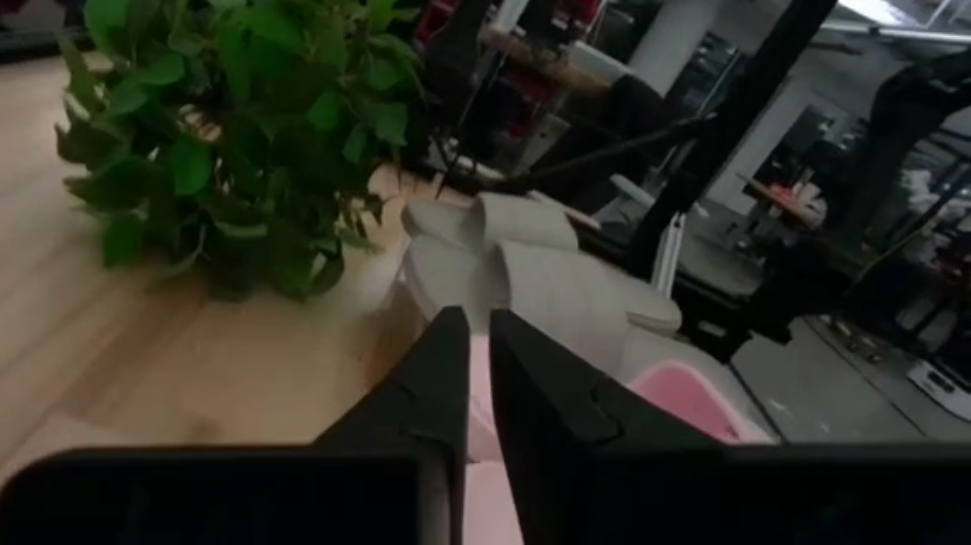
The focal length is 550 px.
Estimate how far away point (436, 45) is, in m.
0.69
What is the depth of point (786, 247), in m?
0.81
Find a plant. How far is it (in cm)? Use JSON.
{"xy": [239, 120], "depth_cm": 30.9}
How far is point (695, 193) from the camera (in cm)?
73.0
